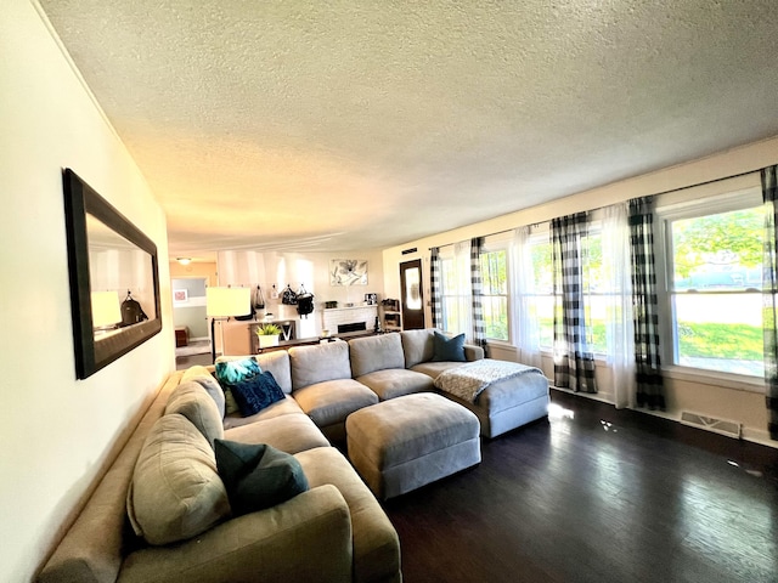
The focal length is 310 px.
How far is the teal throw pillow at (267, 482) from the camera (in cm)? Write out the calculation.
Opposite edges: (220, 477), (306, 477)
Physical size: about 32.8 cm
Size in pixels = 306 - 220 = 86 px
Depth = focal length * physical size / size in pixels = 310 * 32.8 / 86 = 118.2 cm
